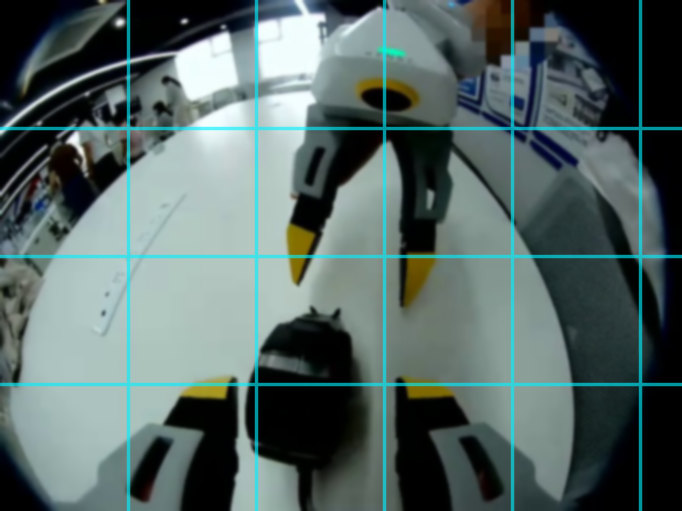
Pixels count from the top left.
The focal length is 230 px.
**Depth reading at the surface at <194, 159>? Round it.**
approximately 50 cm

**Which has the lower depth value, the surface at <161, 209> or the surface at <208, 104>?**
the surface at <161, 209>

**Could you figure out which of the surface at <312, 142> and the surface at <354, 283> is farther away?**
the surface at <354, 283>

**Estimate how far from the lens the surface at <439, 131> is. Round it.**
approximately 11 cm

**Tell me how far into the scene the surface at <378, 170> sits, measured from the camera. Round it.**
approximately 36 cm

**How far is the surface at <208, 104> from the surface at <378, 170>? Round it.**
approximately 504 cm

